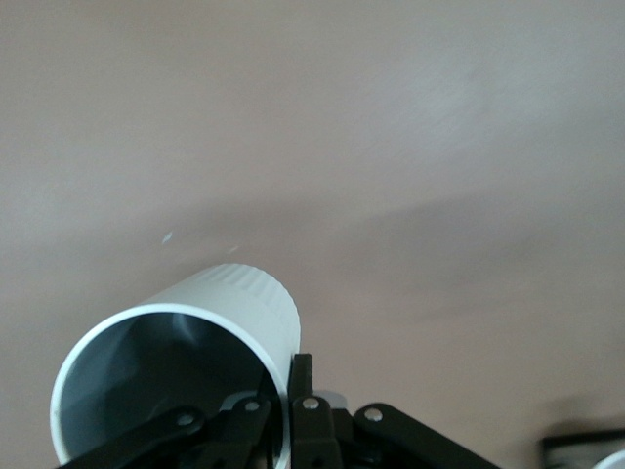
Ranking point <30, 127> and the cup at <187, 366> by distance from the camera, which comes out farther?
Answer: I'd go with point <30, 127>.
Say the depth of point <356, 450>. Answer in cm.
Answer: The camera is 10.7 centimeters from point <356, 450>.
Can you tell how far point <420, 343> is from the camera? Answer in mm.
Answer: Estimated at 384 millimeters.
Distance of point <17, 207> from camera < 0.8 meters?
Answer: Yes.
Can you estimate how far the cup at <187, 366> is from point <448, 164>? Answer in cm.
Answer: approx 27.4 centimeters
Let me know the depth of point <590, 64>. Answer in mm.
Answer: Point <590, 64> sits about 322 millimeters away.
